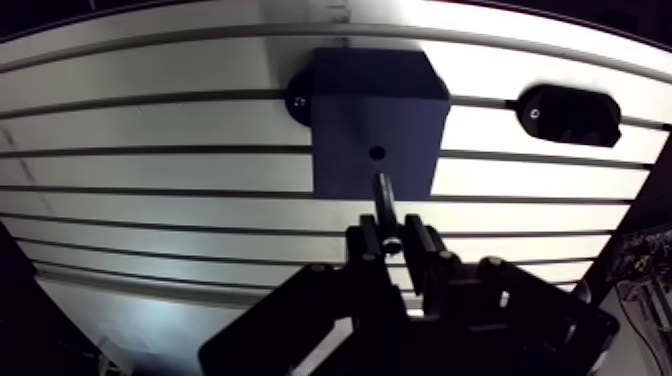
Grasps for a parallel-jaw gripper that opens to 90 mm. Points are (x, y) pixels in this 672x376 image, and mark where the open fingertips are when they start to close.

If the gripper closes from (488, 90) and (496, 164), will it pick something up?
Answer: No

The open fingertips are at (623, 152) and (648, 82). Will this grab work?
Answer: No

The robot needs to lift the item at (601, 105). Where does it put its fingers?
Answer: [[575, 147], [580, 73]]

